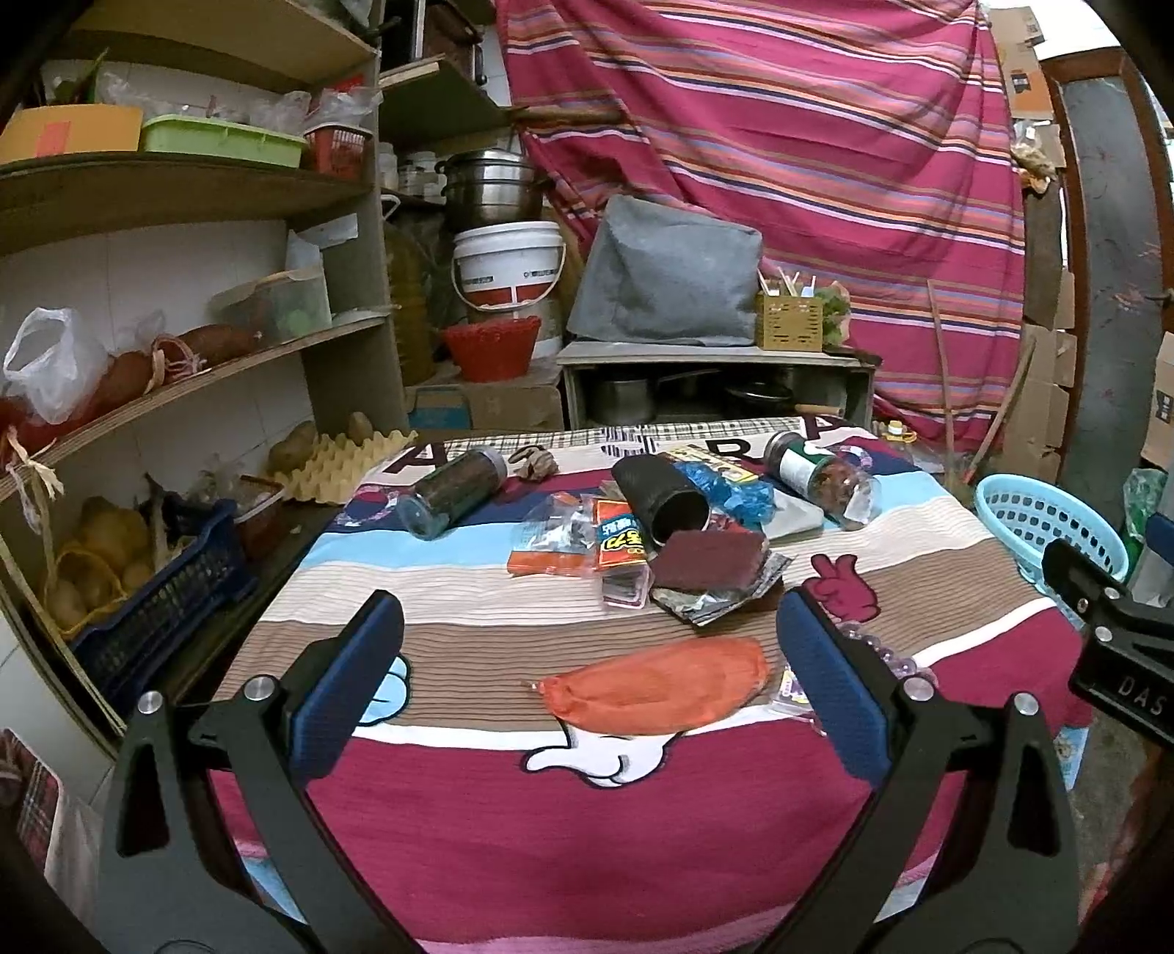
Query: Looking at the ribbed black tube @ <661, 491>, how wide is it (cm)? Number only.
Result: 5
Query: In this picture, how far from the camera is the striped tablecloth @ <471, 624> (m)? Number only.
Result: 0.33
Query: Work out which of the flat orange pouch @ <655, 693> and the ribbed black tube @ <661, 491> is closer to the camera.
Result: flat orange pouch
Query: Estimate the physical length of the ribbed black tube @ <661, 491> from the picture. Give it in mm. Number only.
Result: 77
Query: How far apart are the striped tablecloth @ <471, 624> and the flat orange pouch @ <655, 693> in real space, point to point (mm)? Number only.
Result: 152
